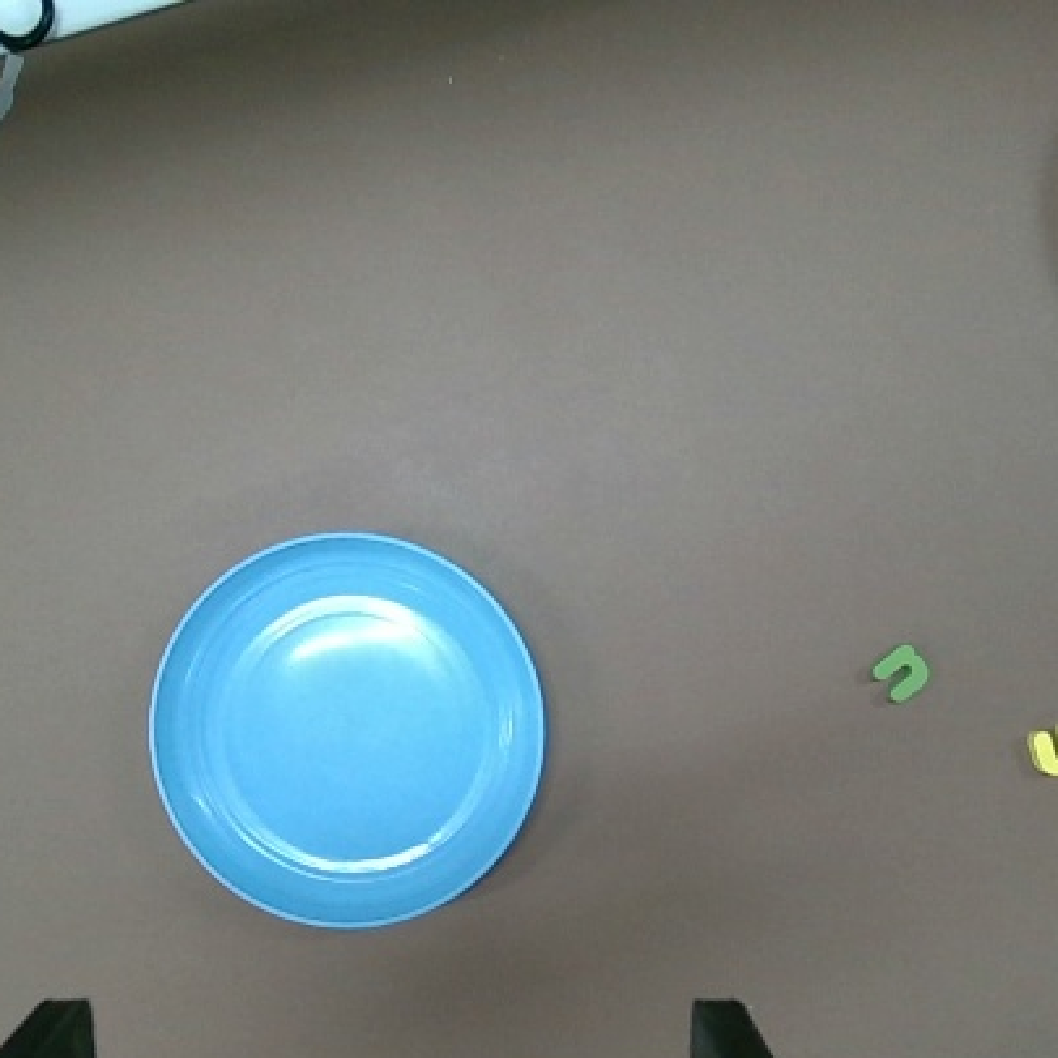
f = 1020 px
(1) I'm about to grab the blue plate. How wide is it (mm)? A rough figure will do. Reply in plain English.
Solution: The blue plate is approximately 196 mm in width.
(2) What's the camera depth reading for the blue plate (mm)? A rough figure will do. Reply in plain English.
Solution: From where the picture was taken, the blue plate is about 521 mm away.
